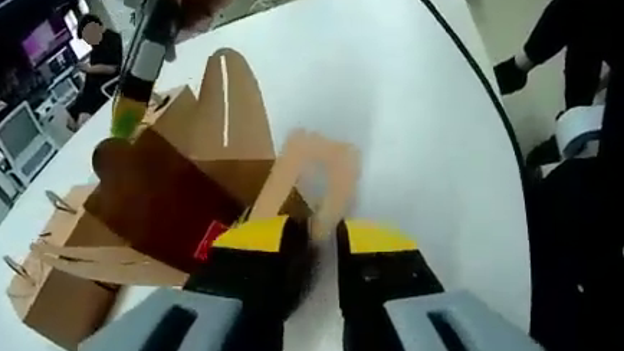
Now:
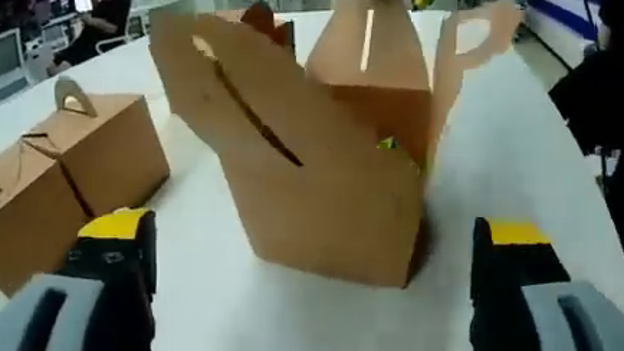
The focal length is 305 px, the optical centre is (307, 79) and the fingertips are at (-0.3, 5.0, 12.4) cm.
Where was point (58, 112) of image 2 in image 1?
[56, 212]
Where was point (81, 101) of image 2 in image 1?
[63, 203]
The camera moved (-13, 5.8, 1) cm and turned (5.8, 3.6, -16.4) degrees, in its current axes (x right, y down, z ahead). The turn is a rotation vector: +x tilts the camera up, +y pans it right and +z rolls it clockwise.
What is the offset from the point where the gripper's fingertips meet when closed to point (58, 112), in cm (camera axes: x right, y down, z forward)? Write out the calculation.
Match in image 1: (56, 212)
Lens distortion: too large to triangulate
Estimated depth ≈ 20.3 cm
Right of the camera ≈ -22.4 cm
Down from the camera ≈ 3.0 cm
From the fingertips = (right, down, depth) − fingertips = (-22.4, 3.0, 20.3) − (-0.3, 5.0, 12.4) = (-22.1, -2.0, 7.9) cm
Between the fingers? no
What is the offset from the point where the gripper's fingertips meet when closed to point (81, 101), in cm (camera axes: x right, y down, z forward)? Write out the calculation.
Match in image 1: (63, 203)
Lens distortion: too large to triangulate
Estimated depth ≈ 19.5 cm
Right of the camera ≈ -18.3 cm
Down from the camera ≈ 1.8 cm
From the fingertips = (right, down, depth) − fingertips = (-18.3, 1.8, 19.5) − (-0.3, 5.0, 12.4) = (-18.0, -3.2, 7.1) cm
Between the fingers? no
